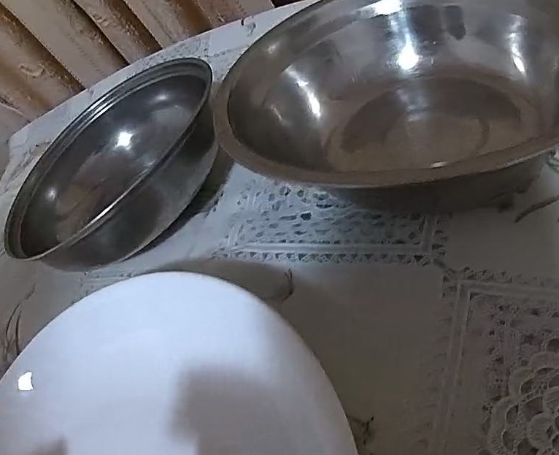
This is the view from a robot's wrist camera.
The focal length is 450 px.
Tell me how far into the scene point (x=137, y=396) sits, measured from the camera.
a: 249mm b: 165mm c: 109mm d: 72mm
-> b
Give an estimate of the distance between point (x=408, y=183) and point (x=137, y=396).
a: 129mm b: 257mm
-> a
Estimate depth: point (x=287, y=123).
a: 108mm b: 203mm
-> b
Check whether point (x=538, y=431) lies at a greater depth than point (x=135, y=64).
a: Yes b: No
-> b
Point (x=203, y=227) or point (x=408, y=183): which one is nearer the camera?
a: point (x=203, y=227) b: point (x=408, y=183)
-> b
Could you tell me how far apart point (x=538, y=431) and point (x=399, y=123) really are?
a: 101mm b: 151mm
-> b
